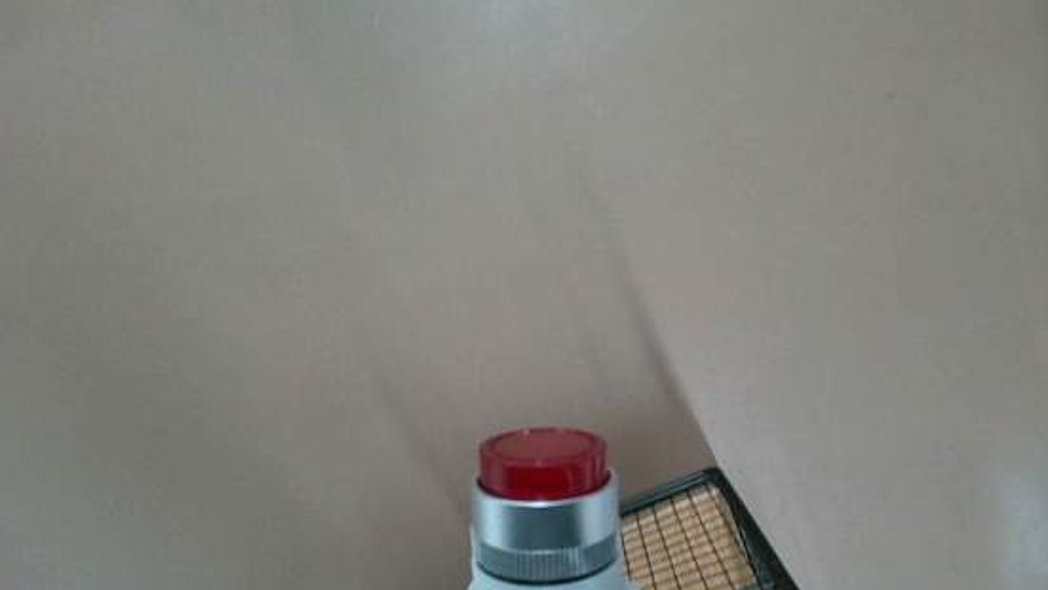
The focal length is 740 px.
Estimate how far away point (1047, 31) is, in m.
0.45
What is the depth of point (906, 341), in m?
0.49
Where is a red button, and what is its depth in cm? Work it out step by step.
Pixel: (527, 465)
Edge pixels: (480, 464), (605, 464)
Apparent size = 605 - 480 = 125 px
Physical size ~ 2.3 cm
Distance from the camera = focal length * physical size / apparent size = 740 * 2.3 / 125 = 13.6 cm
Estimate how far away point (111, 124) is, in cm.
42.9
